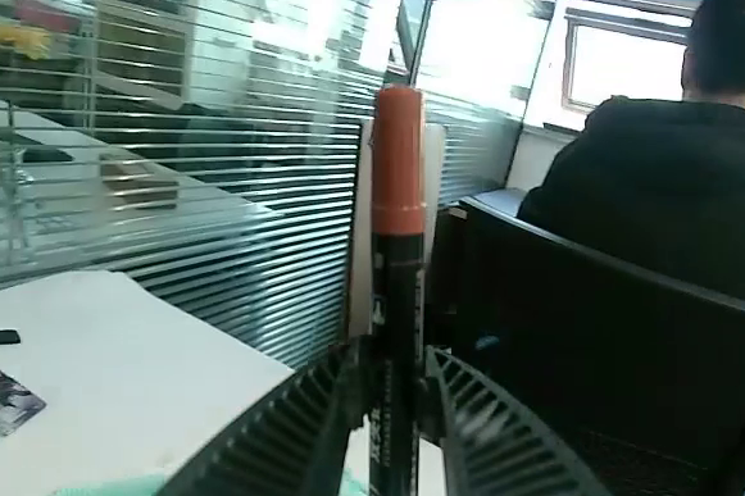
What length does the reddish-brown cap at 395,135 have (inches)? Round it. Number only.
1
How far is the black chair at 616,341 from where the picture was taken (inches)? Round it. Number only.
28
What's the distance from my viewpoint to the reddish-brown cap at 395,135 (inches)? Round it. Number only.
4
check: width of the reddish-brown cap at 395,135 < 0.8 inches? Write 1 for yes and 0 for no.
1
